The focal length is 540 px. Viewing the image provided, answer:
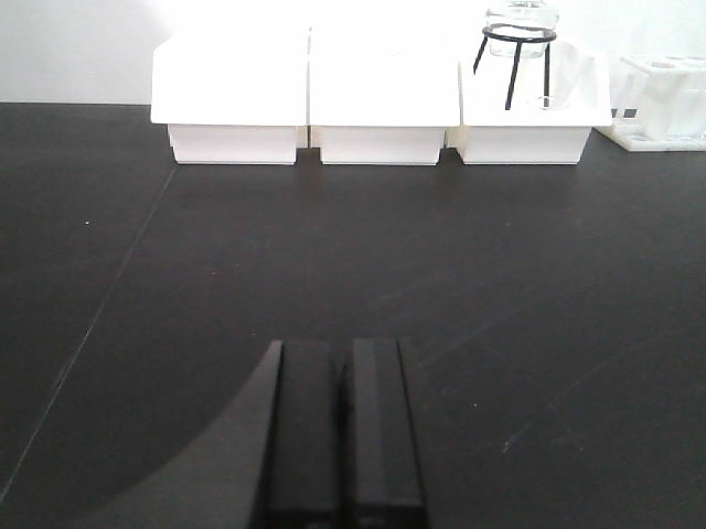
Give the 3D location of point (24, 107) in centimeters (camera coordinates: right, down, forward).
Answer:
(-42.0, -17.8, 72.9)

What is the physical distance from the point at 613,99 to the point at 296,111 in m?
0.444

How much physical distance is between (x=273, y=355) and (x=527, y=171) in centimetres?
54.0

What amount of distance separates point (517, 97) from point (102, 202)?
45.5 cm

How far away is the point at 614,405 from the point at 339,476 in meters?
0.284

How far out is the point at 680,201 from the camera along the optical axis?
0.533 m

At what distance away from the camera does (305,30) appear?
0.708m

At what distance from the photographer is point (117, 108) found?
736mm

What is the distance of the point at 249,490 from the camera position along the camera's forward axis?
0.217 feet

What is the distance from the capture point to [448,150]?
638mm

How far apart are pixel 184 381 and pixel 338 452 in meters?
0.255

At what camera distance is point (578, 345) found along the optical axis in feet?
1.144

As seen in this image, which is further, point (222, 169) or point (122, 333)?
point (222, 169)

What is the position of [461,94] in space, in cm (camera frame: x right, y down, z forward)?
(12.7, -15.4, 57.0)

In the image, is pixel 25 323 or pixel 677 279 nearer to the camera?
pixel 25 323

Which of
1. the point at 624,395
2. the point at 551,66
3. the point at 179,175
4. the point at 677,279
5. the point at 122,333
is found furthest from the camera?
the point at 551,66

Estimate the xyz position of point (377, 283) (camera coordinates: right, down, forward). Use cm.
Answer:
(2.8, 3.2, 40.2)

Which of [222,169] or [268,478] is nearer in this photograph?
[268,478]

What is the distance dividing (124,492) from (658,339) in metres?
0.326

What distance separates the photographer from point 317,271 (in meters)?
0.413

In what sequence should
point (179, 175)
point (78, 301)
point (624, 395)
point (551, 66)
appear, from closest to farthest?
point (624, 395) < point (78, 301) < point (179, 175) < point (551, 66)

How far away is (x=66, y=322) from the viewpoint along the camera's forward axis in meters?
0.356

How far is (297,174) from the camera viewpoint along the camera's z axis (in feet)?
1.866
